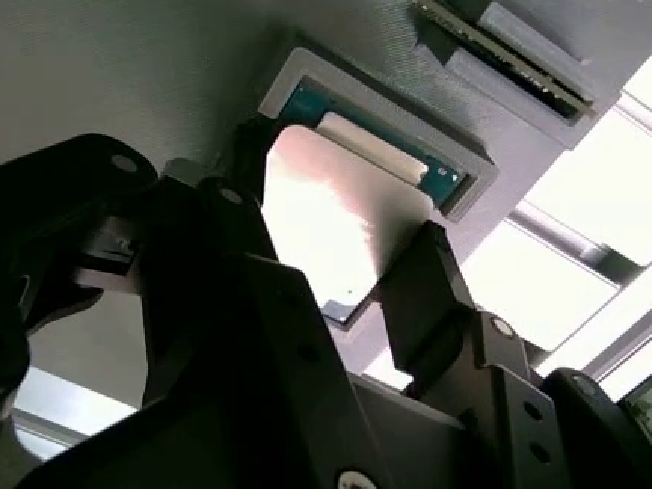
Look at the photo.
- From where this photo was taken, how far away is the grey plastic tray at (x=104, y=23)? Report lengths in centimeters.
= 13
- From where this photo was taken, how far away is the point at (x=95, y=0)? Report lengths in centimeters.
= 12
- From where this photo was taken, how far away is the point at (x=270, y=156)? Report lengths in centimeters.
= 14
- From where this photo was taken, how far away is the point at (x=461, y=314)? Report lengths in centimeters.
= 13
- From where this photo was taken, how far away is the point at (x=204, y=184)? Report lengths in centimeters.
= 11
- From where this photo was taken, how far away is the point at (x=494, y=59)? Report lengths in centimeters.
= 12
